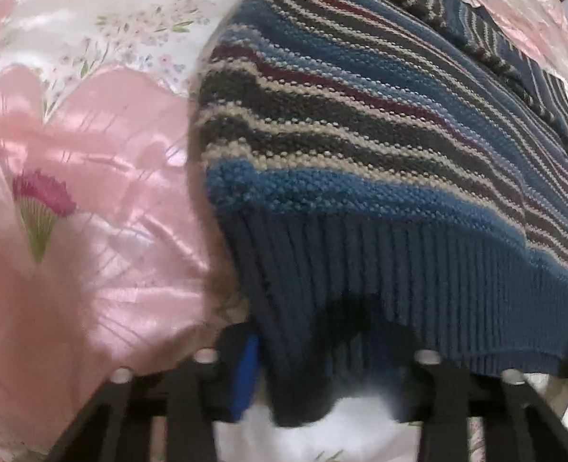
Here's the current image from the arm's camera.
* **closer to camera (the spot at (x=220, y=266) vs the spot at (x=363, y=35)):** The spot at (x=220, y=266)
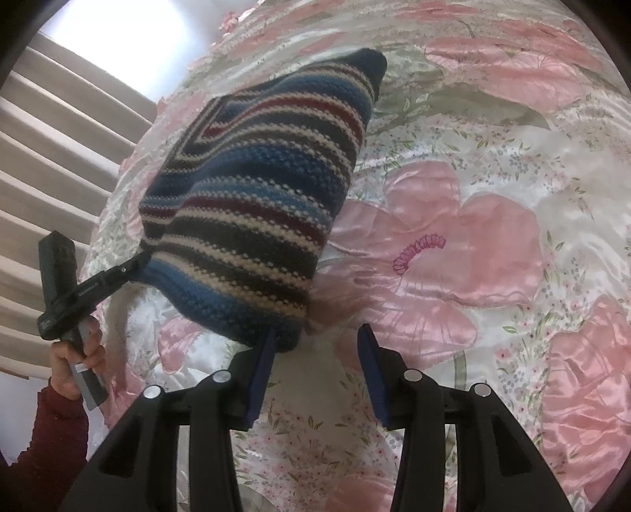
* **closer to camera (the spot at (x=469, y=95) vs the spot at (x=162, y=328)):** The spot at (x=469, y=95)
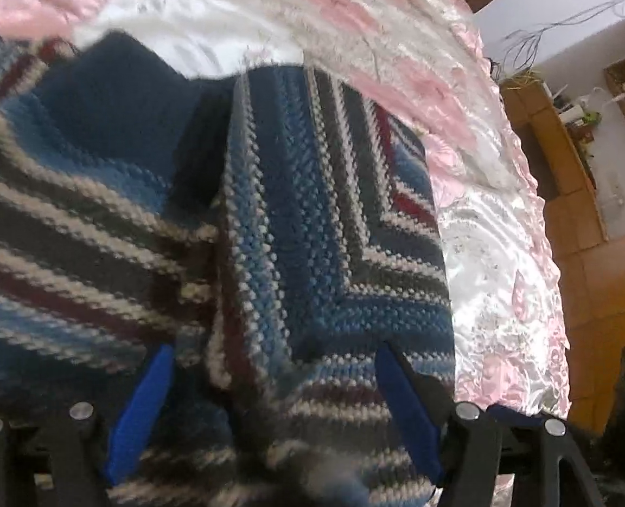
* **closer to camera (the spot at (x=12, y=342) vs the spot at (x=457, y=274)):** The spot at (x=12, y=342)
